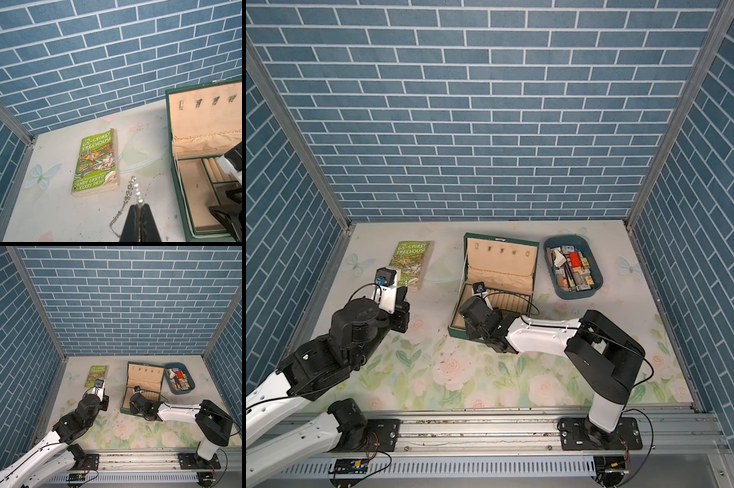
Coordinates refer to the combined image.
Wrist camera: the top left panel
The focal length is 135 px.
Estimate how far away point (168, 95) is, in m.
0.293
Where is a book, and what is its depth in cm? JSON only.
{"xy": [95, 164], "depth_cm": 41.6}
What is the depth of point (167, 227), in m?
0.313
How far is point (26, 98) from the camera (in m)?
0.522
